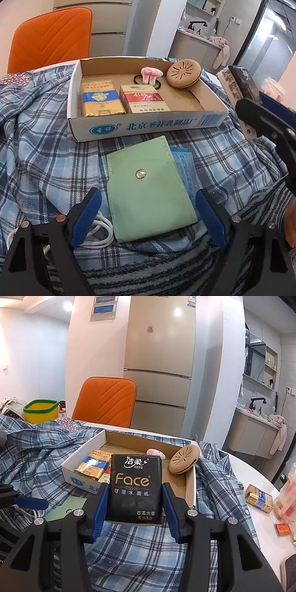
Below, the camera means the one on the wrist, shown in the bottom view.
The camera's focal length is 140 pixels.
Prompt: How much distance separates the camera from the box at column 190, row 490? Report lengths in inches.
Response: 9.4 inches, roughly.

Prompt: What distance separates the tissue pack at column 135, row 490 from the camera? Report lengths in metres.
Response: I'd estimate 0.111 metres.

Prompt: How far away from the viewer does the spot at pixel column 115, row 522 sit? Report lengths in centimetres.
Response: That's 10.4 centimetres.

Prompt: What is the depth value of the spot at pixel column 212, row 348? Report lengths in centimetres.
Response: It's about 107.2 centimetres away.

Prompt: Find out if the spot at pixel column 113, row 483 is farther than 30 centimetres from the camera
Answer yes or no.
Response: no

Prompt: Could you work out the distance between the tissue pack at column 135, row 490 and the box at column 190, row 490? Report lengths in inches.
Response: Somewhere around 6.4 inches.

